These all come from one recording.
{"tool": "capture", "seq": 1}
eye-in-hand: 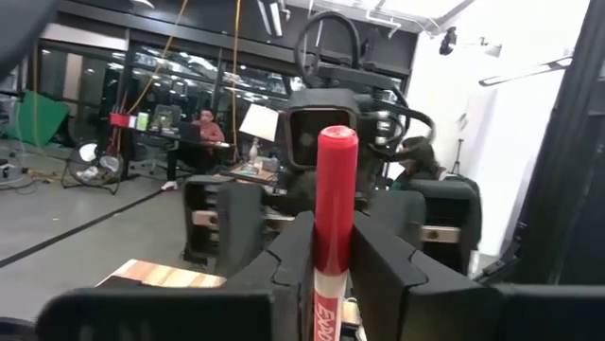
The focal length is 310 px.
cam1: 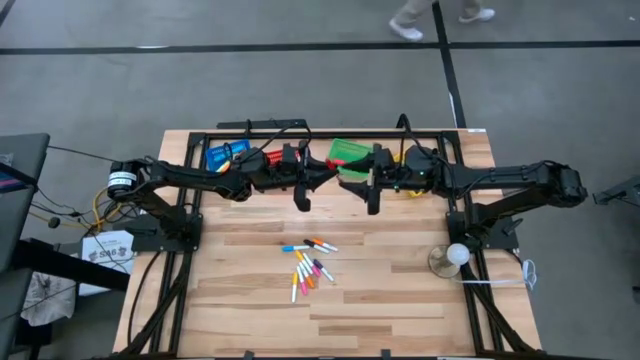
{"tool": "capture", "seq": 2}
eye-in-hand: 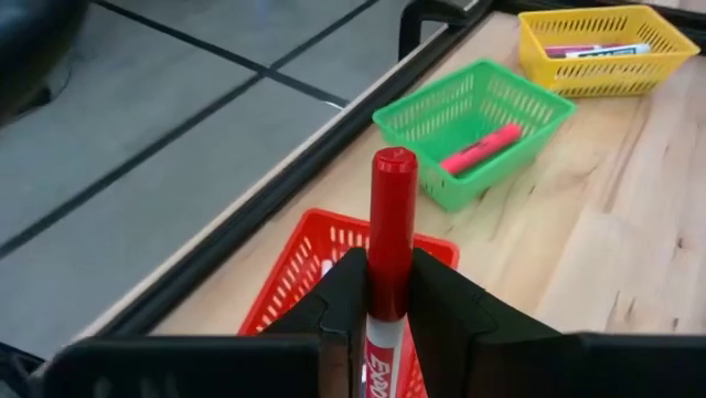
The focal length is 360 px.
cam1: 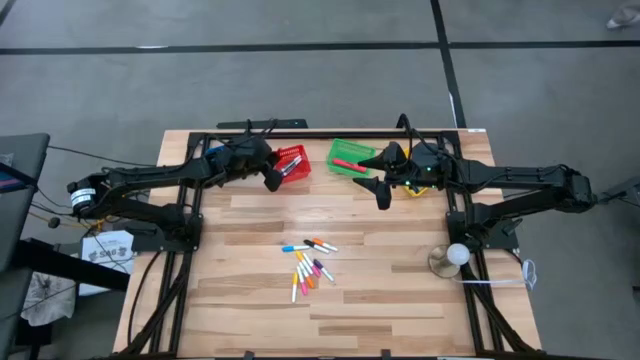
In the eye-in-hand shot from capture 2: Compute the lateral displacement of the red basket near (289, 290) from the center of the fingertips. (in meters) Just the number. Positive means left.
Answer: +0.056
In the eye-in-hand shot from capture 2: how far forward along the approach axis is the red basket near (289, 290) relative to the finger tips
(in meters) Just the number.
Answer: 0.117
